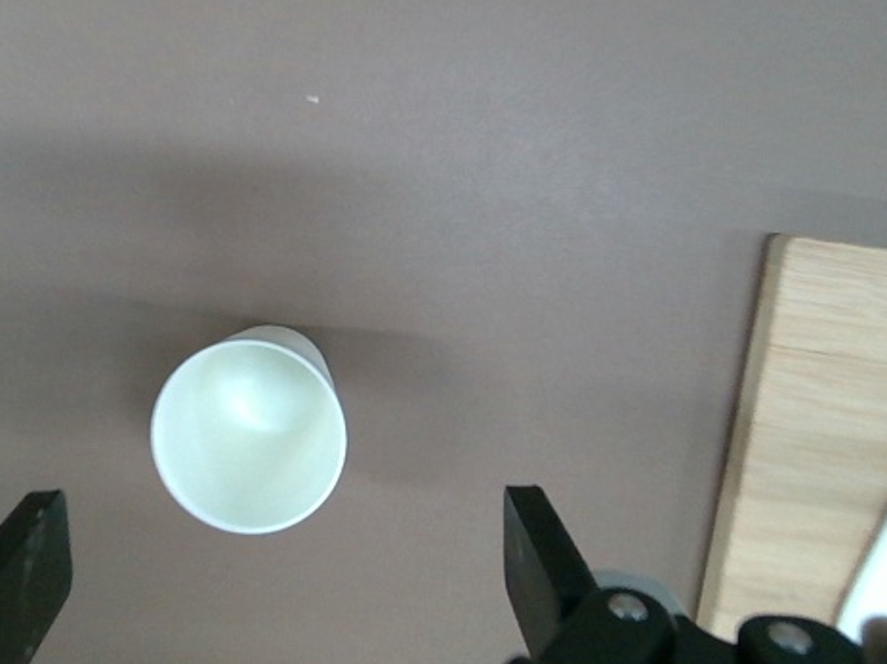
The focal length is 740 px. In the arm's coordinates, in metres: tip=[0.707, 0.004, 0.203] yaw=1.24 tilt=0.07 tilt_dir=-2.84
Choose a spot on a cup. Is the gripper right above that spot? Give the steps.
Cup: pixel (247, 418)
Going straight down, the gripper lands at: (327, 330)
Gap right in the image ≈ -0.039 m
Gap up in the image ≈ -0.043 m
Image right, in the arm's axes = (cos(yaw), sin(yaw)) = (cos(1.24), sin(1.24)) = (0.325, 0.946)
Image up, in the arm's axes = (-sin(yaw), cos(yaw)) = (-0.946, 0.325)
Move = gap right × image right + gap up × image up = -0.039 × (0.325, 0.946) + (-0.043) × (-0.946, 0.325) = (0.028, -0.051) m
New position = tip + move = (0.707, 0.004) + (0.028, -0.051) = (0.735, -0.047) m
Distance to move = √(0.028² + (-0.051)²) = 0.058 m
Lined up (within 0.02 m)? 0.058 ≥ 0.02, so no
